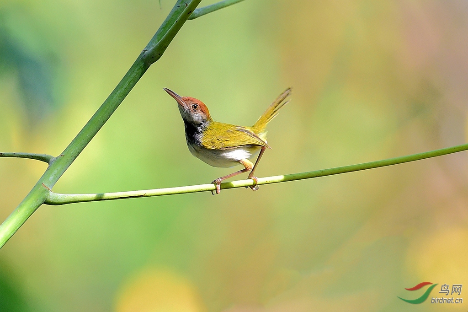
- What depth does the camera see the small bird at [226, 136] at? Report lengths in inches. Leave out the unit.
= 15.3
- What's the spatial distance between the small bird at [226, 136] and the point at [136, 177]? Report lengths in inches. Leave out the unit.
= 7.0
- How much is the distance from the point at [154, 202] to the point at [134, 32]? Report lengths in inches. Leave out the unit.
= 6.5
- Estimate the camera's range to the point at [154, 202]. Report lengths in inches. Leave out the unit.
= 21.6
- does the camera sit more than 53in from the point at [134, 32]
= No
